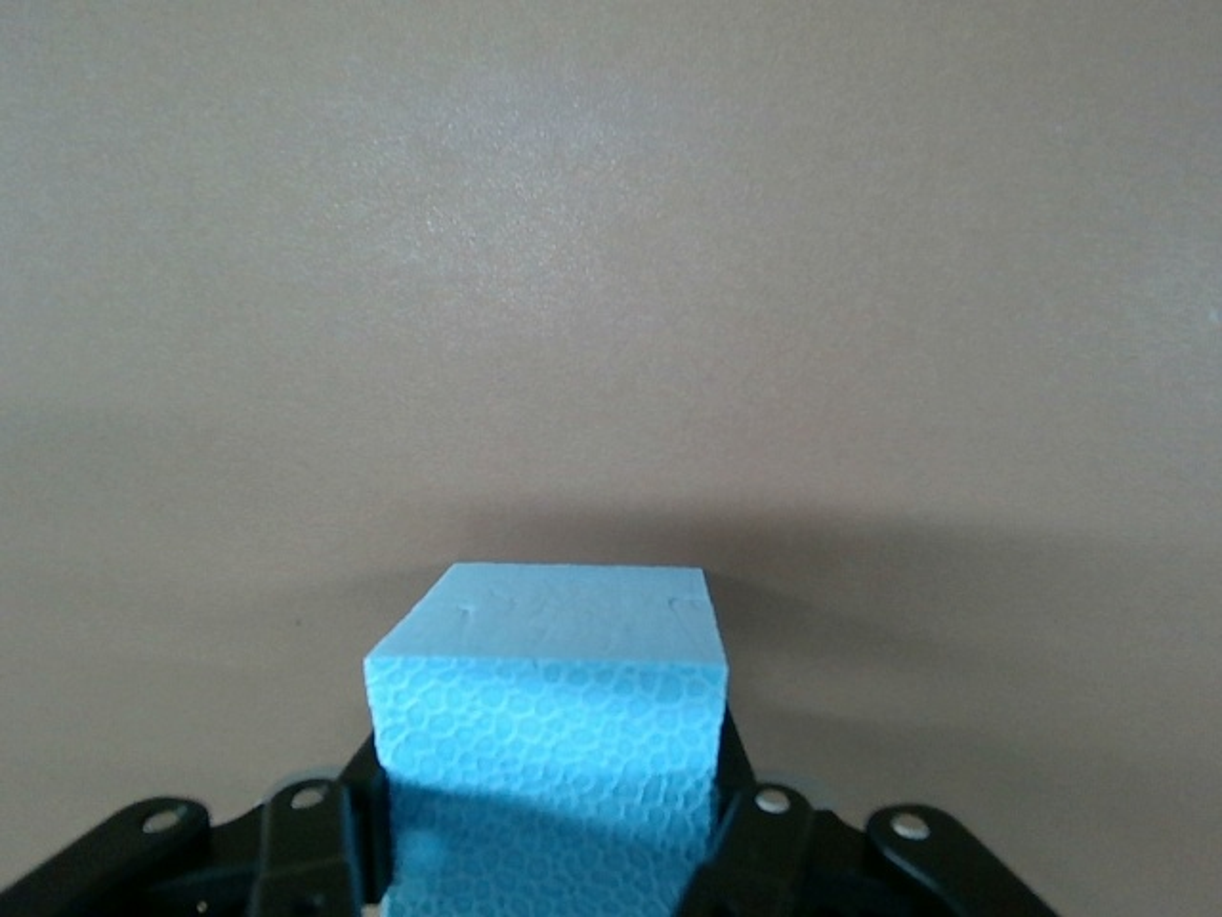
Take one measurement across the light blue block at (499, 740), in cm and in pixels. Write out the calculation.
True size ≈ 5.7 cm
Edge pixels: (377, 740), (718, 740)
Apparent size = 718 − 377 = 341 px
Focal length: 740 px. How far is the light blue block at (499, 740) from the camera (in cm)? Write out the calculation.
Depth = focal length × true size / apparent size = 740 × 5.7 / 341 = 12.4 cm
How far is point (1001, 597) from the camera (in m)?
0.172
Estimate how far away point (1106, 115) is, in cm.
15.9
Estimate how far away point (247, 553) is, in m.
0.180
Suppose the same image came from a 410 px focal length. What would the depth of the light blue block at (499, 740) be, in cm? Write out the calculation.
Depth = focal length × true size / apparent size = 410 × 5.7 / 341 = 6.9 cm
